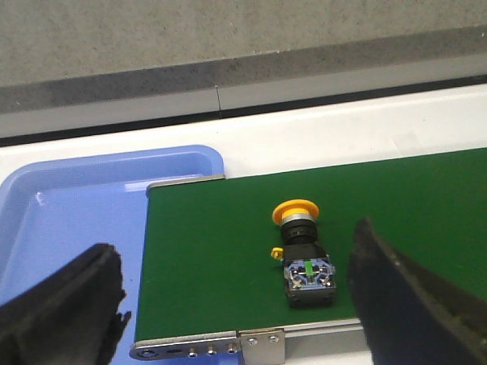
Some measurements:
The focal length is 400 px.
**Determine how far the end effector tips are from the button at 303,257.
A: 7.6 in
B: 16.1 in
C: 72.9 in
D: 34.3 in**
A: 7.6 in

**Along the approach direction, how far must the gripper still advance to reach the blue tray at 66,218?
A: 12.7 in
B: 22.9 in
C: 7.0 in
D: 3.9 in**
A: 12.7 in

**Sideways, where's the blue tray at 66,218 compared to the fingertips?
A: 7.5 in right
B: 7.5 in left**
B: 7.5 in left

